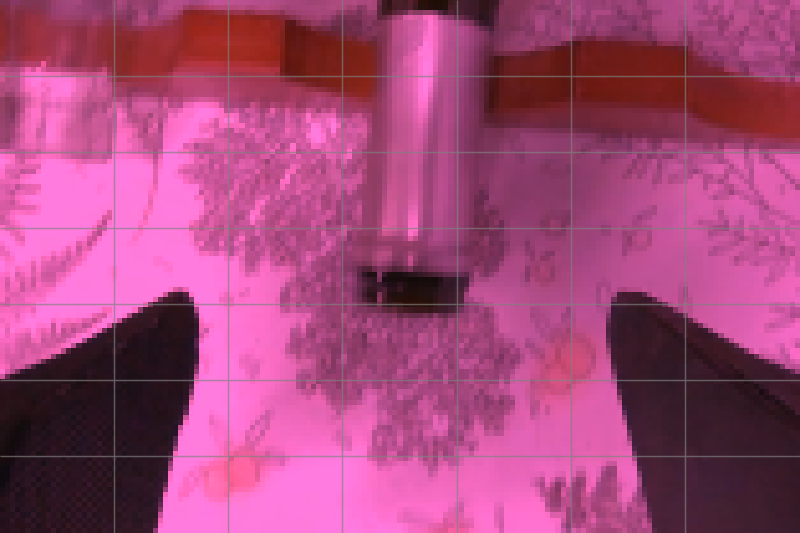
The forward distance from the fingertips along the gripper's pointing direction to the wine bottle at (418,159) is 4.2 cm.
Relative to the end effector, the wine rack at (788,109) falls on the right.
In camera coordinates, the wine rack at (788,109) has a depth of 19.7 cm.
